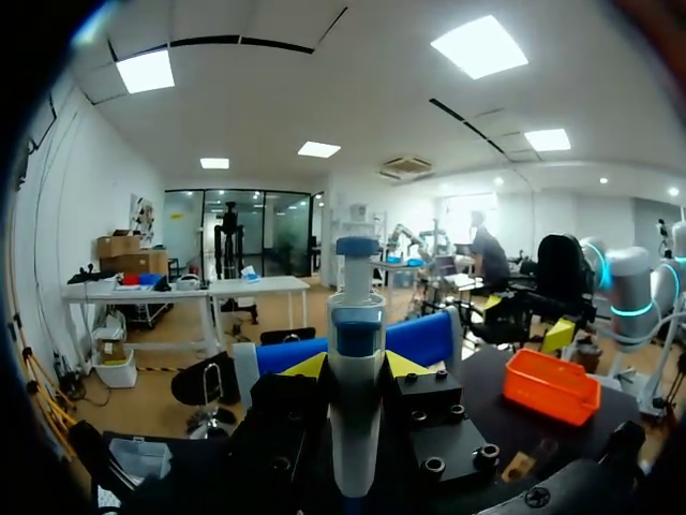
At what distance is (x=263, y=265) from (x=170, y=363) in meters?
4.21

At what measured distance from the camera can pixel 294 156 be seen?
3695 millimetres

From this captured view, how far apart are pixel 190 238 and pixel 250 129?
3500mm

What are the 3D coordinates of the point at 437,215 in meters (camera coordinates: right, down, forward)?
(2.412, -1.535, 6.118)

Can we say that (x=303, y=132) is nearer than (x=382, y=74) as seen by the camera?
No

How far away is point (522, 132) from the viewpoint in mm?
1879

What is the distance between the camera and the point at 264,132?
8.657 feet

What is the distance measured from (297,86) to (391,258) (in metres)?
2.88

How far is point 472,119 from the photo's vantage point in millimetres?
1973

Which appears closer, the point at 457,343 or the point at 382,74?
the point at 457,343

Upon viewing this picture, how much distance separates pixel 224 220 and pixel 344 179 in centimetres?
296.5

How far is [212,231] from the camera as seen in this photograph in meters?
4.79

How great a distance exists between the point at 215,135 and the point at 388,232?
4258 millimetres

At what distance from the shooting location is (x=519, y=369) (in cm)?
48.9

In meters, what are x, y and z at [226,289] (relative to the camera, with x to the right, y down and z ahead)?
(-0.963, 0.156, 1.530)

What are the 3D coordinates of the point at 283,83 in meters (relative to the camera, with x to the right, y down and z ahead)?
(-0.679, -1.788, 1.574)

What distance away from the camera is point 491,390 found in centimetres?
46.2

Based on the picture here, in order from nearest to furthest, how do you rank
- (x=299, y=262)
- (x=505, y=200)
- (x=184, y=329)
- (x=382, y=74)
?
(x=382, y=74)
(x=184, y=329)
(x=505, y=200)
(x=299, y=262)

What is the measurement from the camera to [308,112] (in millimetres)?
2190

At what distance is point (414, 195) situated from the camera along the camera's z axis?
5.76 meters

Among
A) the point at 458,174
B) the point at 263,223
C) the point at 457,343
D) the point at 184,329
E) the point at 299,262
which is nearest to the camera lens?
the point at 457,343

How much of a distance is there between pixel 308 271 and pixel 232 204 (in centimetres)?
357.8

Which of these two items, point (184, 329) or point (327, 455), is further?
point (184, 329)
